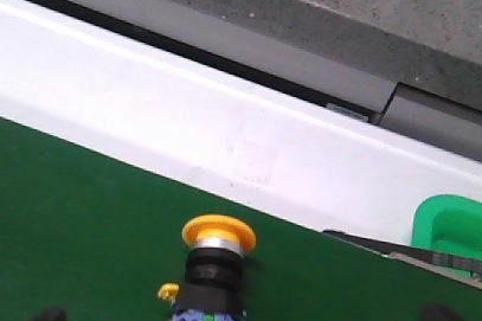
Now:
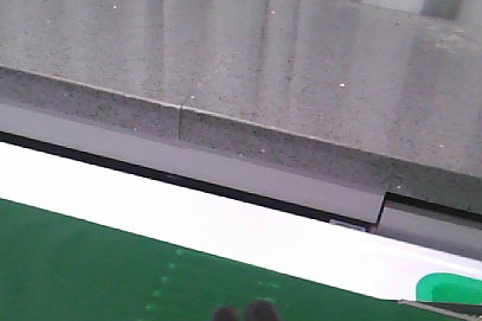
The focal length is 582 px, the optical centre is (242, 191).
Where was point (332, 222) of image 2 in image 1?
[329, 106]
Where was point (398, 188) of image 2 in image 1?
[415, 80]
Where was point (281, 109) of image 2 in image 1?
out of view
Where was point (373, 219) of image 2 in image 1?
[379, 108]
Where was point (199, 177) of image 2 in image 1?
[171, 36]
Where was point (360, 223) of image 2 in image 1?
[362, 110]
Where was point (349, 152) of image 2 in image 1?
[362, 28]
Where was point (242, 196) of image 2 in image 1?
[223, 64]
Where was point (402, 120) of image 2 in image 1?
out of view
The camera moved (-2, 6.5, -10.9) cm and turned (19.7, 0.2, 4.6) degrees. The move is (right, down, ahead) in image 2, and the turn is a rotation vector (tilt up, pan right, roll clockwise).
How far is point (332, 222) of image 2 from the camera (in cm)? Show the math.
Match in image 1: (329, 106)
Lens distortion: small
With the camera's turn undone = (329, 106) rotated by (-19.7, -0.2, -4.6) degrees = (329, 301)
Parallax in y = 301 - 222 = 79 px
Pixels from centre = 301 - 191 = 110 px
Depth = (focal length * move down - pixels from centre * move ahead) / parallax = (582 * 6.5 - 110 * (-10.9)) / 79 = (3783 - (-1199)) / 79 = 4982 / 79 = 63.1 cm
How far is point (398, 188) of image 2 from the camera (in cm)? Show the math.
Match in image 1: (415, 80)
Lens distortion: small
With the camera's turn undone = (415, 80) rotated by (-19.7, -0.2, -4.6) degrees = (410, 269)
Parallax in y = 269 - 188 = 81 px
Pixels from centre = 269 - 191 = 78 px
Depth = (focal length * move down - pixels from centre * move ahead) / parallax = (582 * 6.5 - 78 * (-10.9)) / 81 = (3783 - (-850.2)) / 81 = 4633.2 / 81 = 57.2 cm
